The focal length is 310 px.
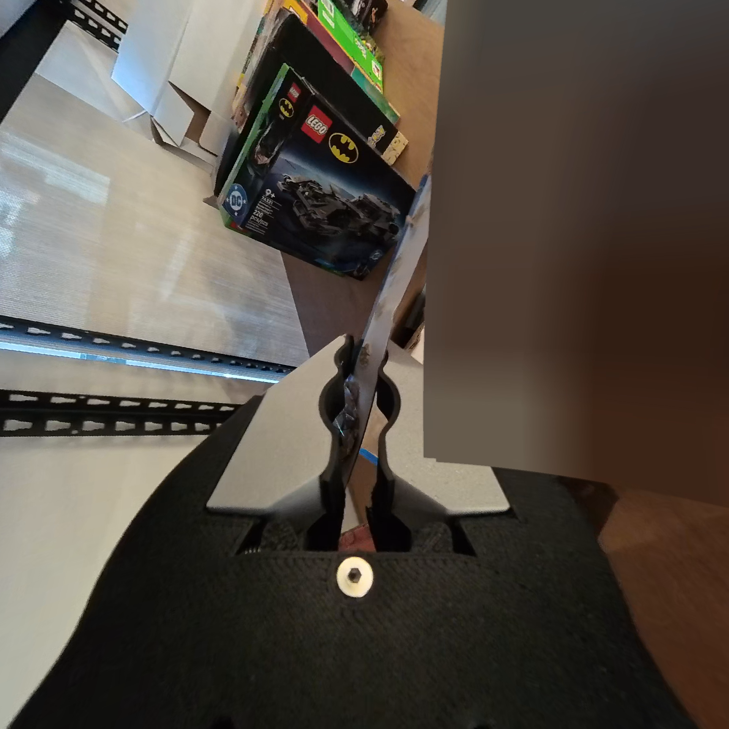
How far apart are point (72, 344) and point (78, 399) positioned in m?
0.103

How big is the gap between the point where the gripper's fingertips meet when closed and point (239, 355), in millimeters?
489

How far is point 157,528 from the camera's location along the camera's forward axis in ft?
0.201

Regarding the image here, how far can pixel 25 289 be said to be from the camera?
0.404m

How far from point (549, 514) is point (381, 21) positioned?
1.076 metres

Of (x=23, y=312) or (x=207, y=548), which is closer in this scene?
(x=207, y=548)

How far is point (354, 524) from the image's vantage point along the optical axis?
1.763 ft

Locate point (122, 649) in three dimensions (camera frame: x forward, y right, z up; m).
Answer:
(0.043, -0.034, -0.040)

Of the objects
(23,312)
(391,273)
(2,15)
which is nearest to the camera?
(391,273)

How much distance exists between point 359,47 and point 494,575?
0.899 metres

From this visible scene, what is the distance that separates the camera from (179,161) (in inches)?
32.28

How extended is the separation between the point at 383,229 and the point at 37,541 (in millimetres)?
586

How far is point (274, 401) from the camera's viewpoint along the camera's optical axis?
9.3 centimetres

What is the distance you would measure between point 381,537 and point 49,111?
1.000 m

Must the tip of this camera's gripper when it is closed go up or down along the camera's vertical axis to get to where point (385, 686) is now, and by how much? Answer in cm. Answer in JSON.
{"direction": "down", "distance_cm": 5.6}

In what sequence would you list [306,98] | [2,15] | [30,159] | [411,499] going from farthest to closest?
[2,15] > [30,159] > [306,98] > [411,499]

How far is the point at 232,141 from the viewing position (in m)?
0.516

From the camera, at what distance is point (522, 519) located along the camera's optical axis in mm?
62

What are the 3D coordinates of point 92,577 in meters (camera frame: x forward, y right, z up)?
(0.301, -0.268, -0.210)

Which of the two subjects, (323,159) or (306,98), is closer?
(306,98)

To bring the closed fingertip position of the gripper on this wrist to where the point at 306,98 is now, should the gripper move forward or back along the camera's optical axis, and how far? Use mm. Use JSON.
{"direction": "forward", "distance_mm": 194}

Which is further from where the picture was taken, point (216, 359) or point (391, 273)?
point (216, 359)

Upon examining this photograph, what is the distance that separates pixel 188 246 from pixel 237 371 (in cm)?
32.0

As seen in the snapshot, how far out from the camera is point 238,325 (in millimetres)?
624

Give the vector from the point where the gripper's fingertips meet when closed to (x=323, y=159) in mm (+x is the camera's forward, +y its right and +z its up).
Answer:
(252, -53, 257)

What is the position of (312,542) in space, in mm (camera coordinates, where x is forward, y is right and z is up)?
(238, -41, -138)

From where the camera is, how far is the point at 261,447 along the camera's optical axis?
0.078m
